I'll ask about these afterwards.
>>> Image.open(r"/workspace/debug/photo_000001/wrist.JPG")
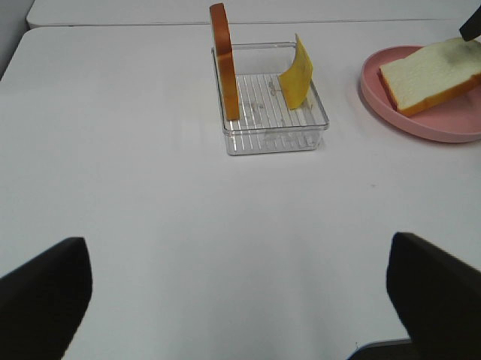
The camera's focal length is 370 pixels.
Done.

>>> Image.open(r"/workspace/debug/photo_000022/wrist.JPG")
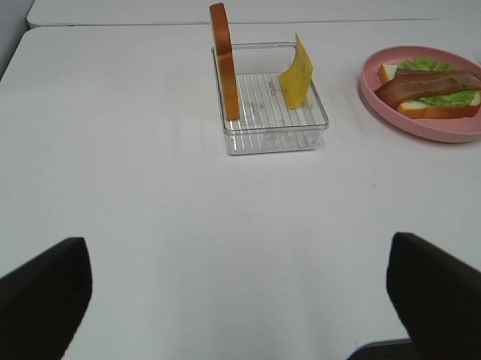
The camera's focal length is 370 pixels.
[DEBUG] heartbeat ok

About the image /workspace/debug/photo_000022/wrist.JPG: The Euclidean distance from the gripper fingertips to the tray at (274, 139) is thirty-five centimetres.
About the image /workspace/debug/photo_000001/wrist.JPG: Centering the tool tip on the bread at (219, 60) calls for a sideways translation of two centimetres left.
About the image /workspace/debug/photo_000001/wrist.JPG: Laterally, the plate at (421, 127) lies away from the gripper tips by twenty-four centimetres right.
